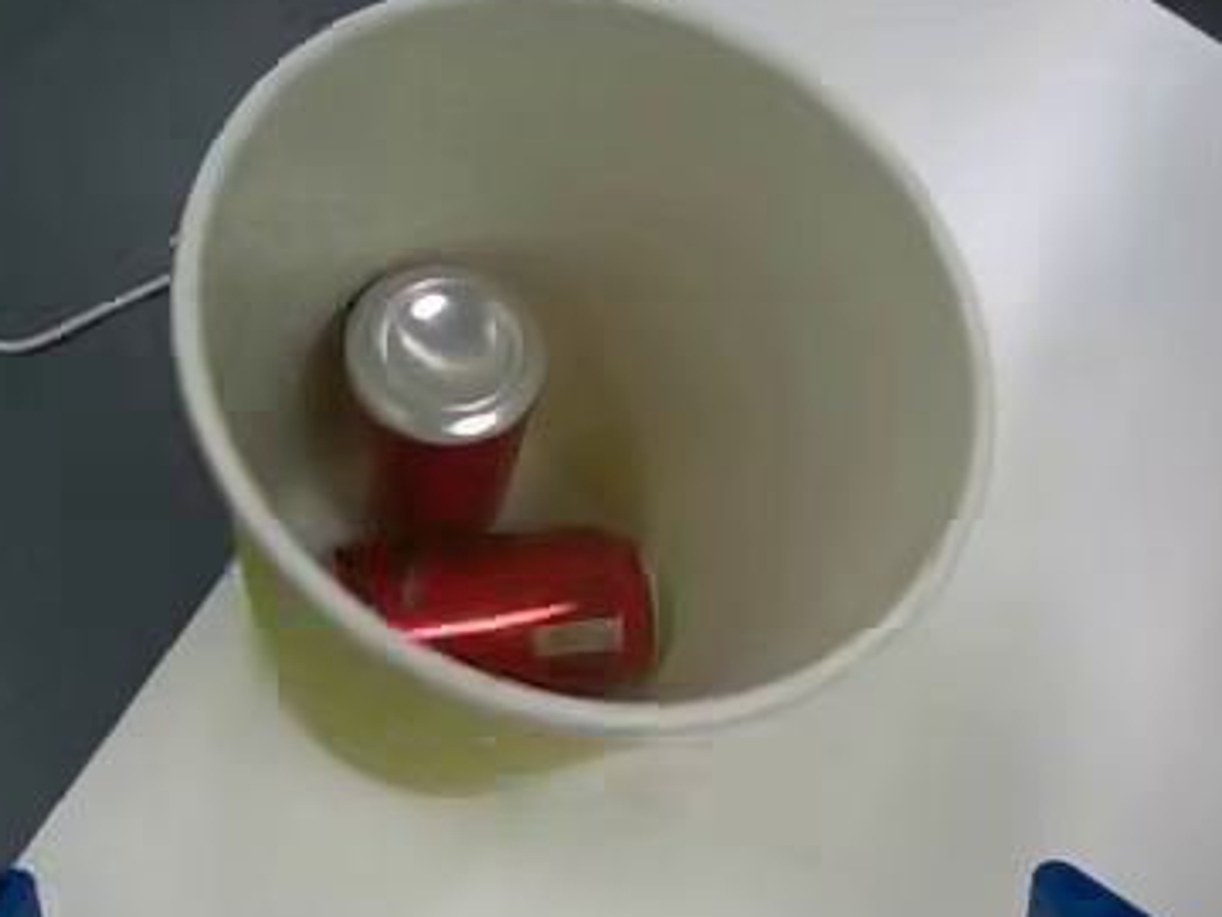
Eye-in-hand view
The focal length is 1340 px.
[INFO] width across the can @ (446,388): 2.2 inches.
[INFO] the can @ (446,388) size along longest axis: 3.6 inches.
[INFO] depth at the can @ (446,388): 16.3 inches.
